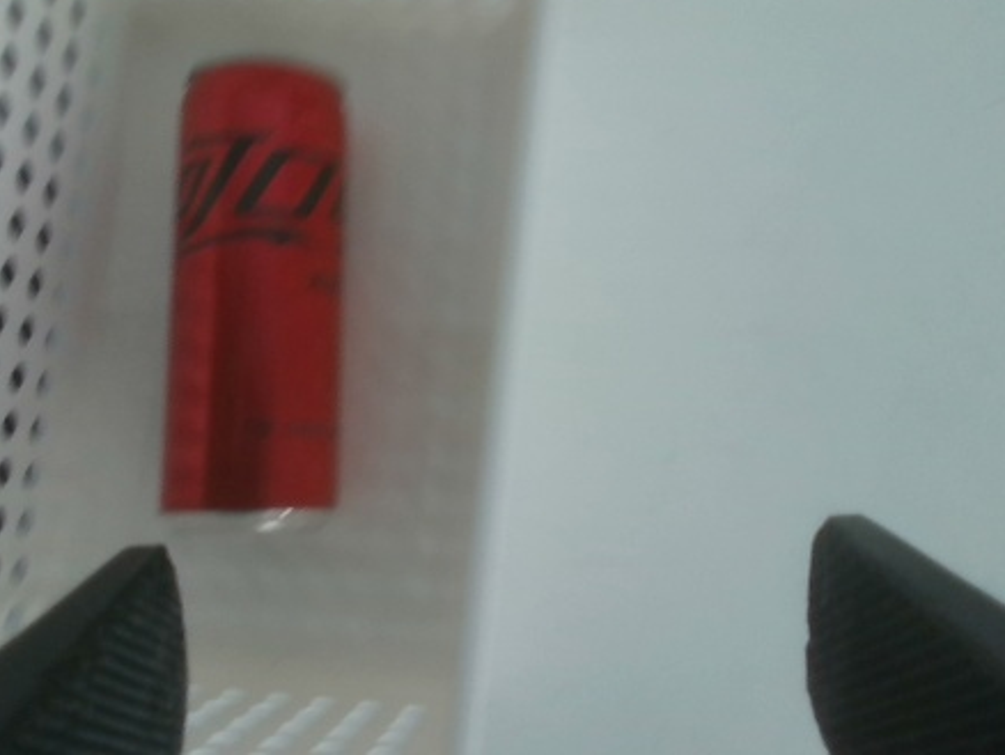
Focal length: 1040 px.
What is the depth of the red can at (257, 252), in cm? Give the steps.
Real span ≈ 13.5 cm
Edges: (249, 511), (264, 61)
Span in pixels = √((264 − 249)² + (511 − 61)²) = 450 px
Depth = focal length × real span ÷ span in pixels = 1040 × 13.5 ÷ 450 = 31.2 cm
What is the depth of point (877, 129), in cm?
35.7
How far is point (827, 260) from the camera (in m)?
0.352
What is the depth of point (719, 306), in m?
0.354
